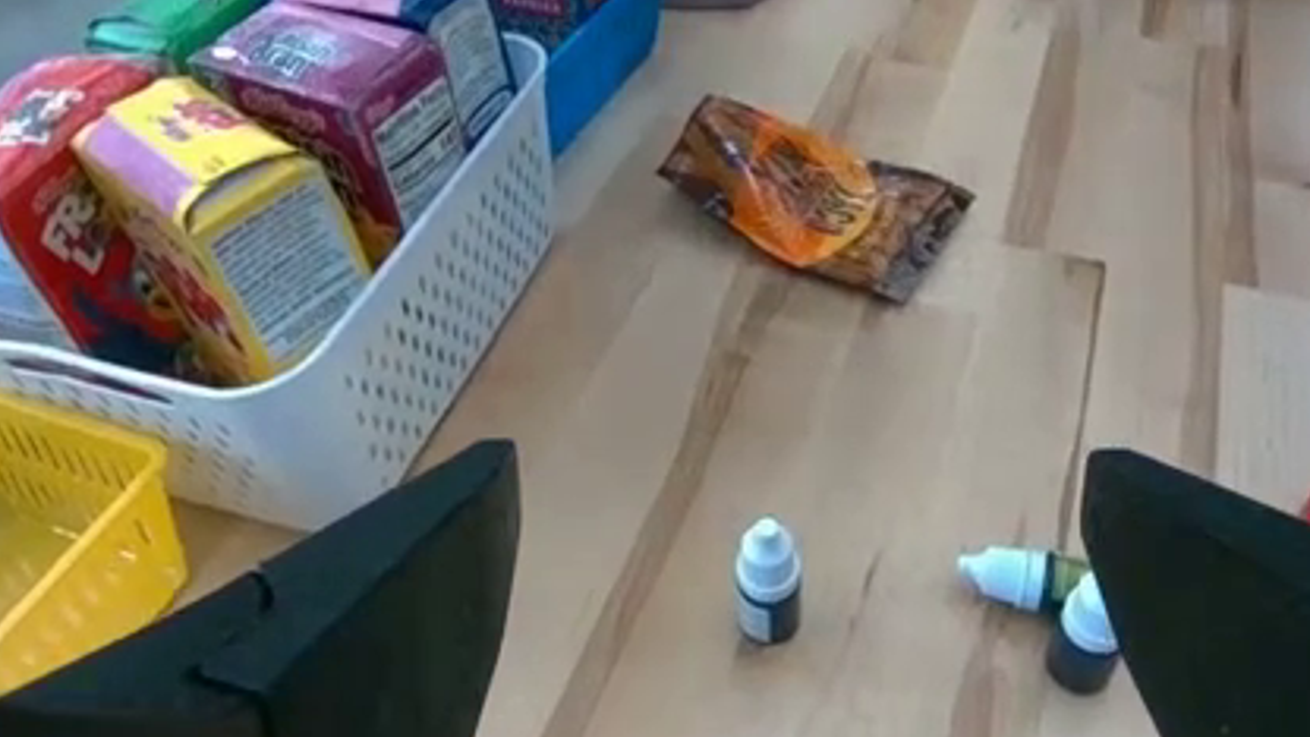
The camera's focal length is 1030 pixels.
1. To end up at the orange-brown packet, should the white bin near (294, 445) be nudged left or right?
right
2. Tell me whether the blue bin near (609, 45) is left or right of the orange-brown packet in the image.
left
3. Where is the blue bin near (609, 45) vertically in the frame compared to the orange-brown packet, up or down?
up
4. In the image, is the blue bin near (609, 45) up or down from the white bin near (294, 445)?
up
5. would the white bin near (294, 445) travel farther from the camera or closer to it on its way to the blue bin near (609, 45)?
farther
